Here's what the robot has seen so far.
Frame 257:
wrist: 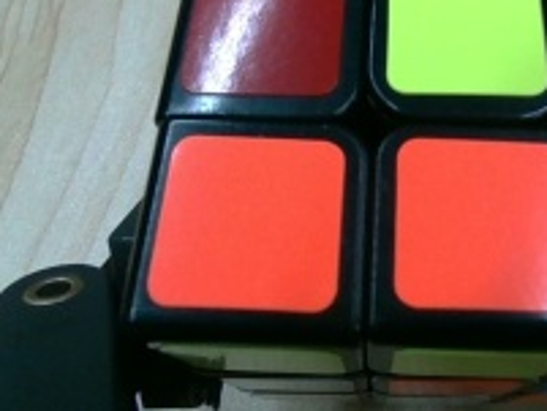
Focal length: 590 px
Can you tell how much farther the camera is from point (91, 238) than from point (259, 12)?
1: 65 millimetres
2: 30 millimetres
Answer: 1
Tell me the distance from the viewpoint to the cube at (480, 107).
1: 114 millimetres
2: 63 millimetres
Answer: 2
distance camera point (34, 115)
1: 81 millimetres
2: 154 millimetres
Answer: 2
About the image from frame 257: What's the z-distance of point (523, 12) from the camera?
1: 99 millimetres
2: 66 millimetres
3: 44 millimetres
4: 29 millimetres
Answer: 2
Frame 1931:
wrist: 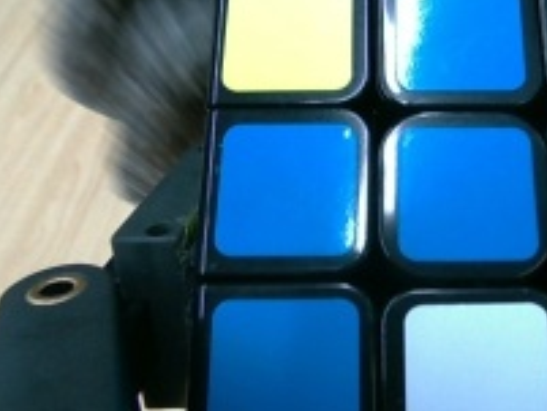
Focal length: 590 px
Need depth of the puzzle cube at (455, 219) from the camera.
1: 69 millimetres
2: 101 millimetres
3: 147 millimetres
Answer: 1
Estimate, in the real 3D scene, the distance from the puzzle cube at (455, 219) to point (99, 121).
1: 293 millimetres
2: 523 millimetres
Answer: 1
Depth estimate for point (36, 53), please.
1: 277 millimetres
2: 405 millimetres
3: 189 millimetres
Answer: 2
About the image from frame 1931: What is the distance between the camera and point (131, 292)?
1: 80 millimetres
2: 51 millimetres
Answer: 1
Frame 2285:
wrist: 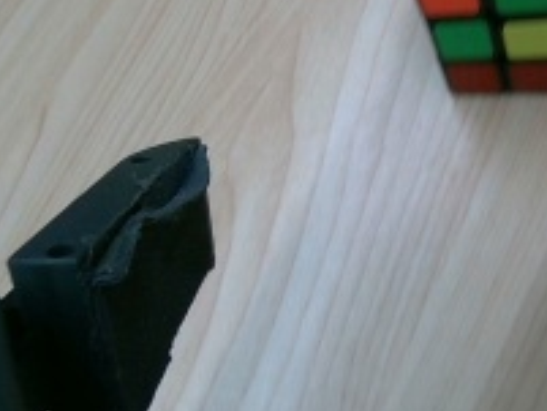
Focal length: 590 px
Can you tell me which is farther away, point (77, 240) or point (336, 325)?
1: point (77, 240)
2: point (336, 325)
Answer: 2
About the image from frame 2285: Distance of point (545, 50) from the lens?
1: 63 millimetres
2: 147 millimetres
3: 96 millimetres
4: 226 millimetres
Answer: 2
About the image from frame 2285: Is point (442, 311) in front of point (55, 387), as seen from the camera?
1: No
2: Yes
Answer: 1
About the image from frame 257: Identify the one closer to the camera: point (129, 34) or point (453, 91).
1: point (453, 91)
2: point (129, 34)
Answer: 1
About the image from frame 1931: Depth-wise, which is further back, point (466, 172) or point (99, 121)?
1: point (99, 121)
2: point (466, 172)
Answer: 1
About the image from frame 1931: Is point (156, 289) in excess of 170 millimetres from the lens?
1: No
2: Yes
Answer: 1
